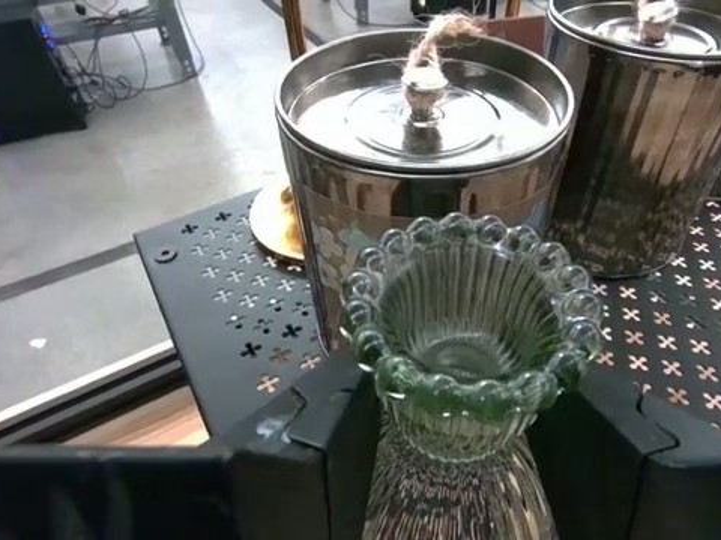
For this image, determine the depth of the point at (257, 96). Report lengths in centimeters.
Depth: 252.1 cm.

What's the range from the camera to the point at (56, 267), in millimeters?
Depth: 1688 mm.

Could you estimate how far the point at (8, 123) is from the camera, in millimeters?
Maybe 2234 mm.

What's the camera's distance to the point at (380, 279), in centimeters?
The camera is 8.4 cm from the point at (380, 279).

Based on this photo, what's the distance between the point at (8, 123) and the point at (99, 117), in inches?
13.9 in or so.

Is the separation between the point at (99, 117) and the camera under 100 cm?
No.

